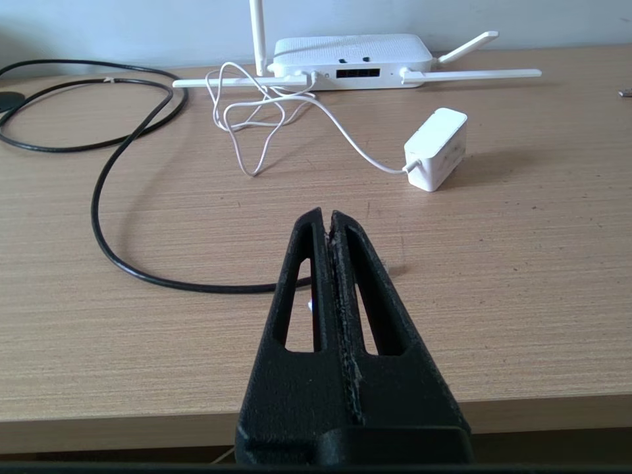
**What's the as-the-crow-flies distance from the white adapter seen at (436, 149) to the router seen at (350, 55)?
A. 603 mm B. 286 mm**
B

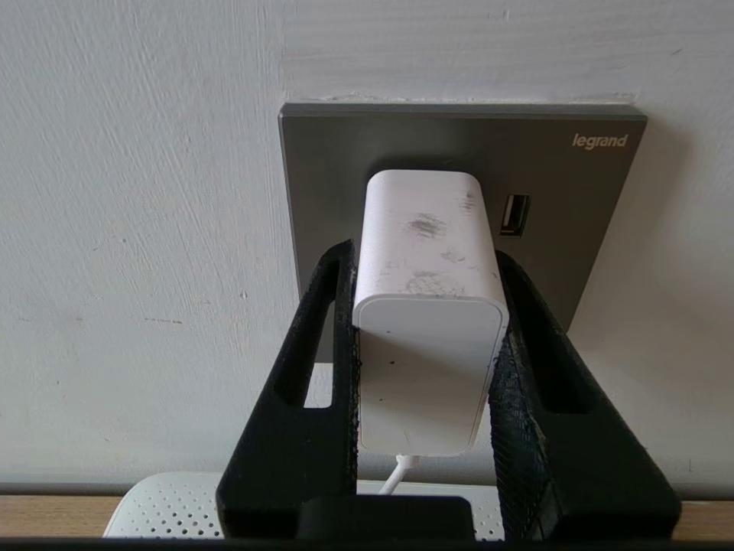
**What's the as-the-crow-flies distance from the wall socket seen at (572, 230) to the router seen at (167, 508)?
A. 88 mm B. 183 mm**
B

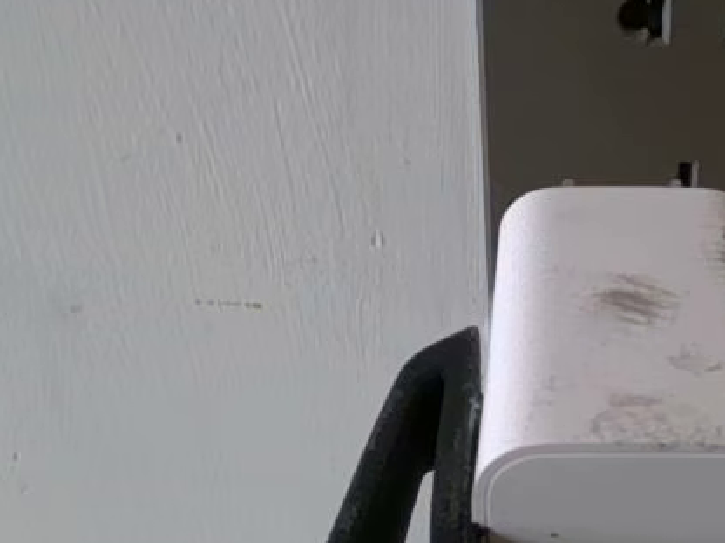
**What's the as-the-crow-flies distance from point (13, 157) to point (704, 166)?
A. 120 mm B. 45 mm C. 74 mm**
A

